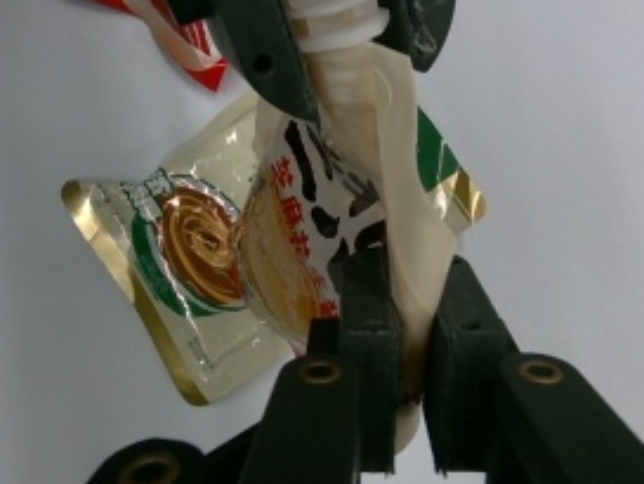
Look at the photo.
**Question:** How much distance separates the camera from pixel (86, 102)? [cm]
**Answer:** 27.2 cm

**Question:** depth of pixel (71, 15)
[cm]
**Answer:** 28.3 cm

**Question:** What depth would a depth sensor at the camera report for pixel (333, 388)? [cm]
**Answer:** 6.3 cm

**Question:** Depth check: which is nearer the camera, pixel (567, 1) or pixel (175, 456)?
**Answer:** pixel (175, 456)

